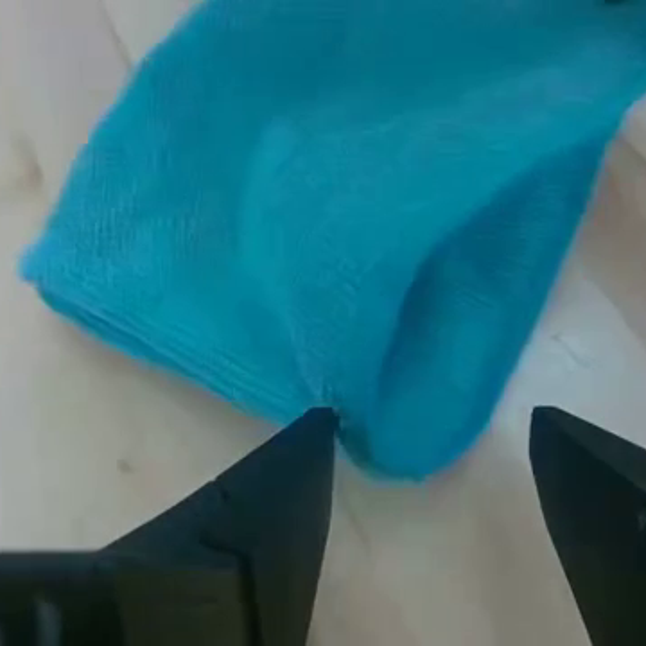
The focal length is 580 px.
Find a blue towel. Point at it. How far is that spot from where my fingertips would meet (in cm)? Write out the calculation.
Where the fingertips would meet: at (432, 425), depth ≈ 10.9 cm
Blue towel: at (305, 241), depth ≈ 15.0 cm
Ahead = object depth − fingertip depth = 15.0 − 10.9 = 4.1 cm
Right of the fingertips ≈ -2.9 cm
Down from the fingertips ≈ -4.0 cm
Distance = √(ahead² + right² + down²) = √(4.1² + (-2.9)² + (-4.0)²) = 6.4 cm
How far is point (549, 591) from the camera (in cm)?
13.5
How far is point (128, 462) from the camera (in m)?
0.157
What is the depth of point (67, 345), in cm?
17.1
